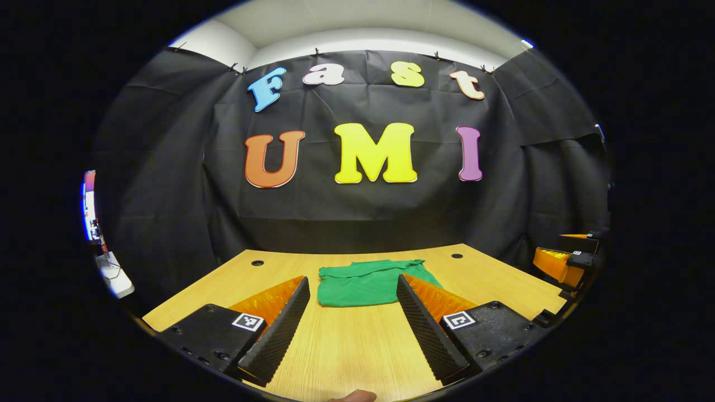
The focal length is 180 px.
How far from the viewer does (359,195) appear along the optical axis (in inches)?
27.82

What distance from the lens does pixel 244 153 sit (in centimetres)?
70.9

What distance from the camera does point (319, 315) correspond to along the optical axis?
1.101ft

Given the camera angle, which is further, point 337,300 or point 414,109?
point 414,109

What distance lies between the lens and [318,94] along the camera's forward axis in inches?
27.24

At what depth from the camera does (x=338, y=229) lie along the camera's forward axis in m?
0.718

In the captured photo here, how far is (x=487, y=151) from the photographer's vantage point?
2.182ft

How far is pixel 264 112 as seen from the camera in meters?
0.703

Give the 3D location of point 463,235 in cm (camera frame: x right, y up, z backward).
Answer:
(51.1, -16.2, -73.3)

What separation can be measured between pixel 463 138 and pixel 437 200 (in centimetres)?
37.1

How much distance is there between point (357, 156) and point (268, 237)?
1.836 ft

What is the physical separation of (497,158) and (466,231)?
0.449 meters

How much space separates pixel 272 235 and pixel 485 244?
1.007m

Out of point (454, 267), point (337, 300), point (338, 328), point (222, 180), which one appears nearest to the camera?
point (338, 328)

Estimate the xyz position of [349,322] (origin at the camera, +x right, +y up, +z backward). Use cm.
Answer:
(-1.4, -29.0, -31.2)

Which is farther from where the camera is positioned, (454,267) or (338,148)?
(338,148)

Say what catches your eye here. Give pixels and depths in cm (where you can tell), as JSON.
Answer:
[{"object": "wooden table", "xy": [357, 346]}, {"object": "green shirt", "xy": [366, 283], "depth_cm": 47.9}]

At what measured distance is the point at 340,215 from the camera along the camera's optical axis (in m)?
0.712
